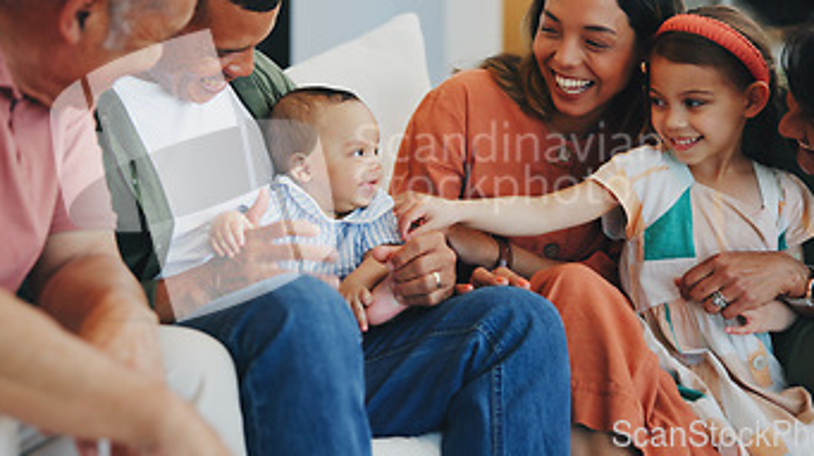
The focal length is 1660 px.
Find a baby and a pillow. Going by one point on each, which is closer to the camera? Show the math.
Baby: at (328, 194), depth ≈ 220.4 cm
Pillow: at (375, 75), depth ≈ 259.6 cm
Comparison: 220.4 < 259.6
Answer: baby
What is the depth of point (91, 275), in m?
1.80
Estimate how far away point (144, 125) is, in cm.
201.4
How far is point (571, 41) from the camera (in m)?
2.28
